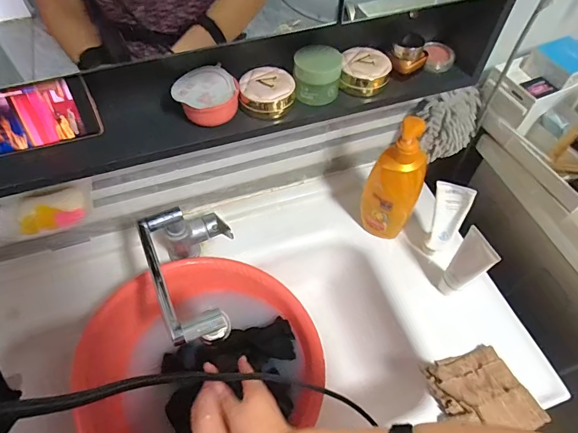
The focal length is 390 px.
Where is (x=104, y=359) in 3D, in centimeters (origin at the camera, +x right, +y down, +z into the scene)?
(-26.9, 20.9, 57.5)

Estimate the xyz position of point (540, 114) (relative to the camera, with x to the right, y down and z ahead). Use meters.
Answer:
(0.417, -0.169, 0.655)

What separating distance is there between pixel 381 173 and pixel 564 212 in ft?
0.964

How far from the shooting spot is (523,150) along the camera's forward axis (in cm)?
65.4

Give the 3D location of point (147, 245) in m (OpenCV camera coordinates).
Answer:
(-0.198, 0.041, 0.553)

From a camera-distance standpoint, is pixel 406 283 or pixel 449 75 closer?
pixel 449 75

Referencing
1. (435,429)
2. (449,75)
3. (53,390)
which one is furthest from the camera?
(53,390)

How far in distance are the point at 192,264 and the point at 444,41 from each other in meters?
0.532

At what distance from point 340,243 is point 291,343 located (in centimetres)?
21.9

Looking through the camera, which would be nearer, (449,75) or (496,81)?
(449,75)

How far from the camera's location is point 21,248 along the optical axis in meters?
0.682

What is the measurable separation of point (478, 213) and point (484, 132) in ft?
0.531

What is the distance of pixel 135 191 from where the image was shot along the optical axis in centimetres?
65.2

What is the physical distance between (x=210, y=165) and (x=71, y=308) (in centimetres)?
34.7

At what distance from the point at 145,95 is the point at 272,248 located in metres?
0.399

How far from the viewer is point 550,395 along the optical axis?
0.597 meters

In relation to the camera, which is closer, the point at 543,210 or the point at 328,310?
the point at 543,210

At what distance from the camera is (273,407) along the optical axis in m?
0.430

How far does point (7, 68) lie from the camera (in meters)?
1.975

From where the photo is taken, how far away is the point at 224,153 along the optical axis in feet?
2.130

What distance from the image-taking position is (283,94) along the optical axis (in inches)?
19.49

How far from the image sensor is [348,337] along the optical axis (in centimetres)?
74.1

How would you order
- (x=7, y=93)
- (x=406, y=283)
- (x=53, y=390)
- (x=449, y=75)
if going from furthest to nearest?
(x=406, y=283), (x=53, y=390), (x=449, y=75), (x=7, y=93)
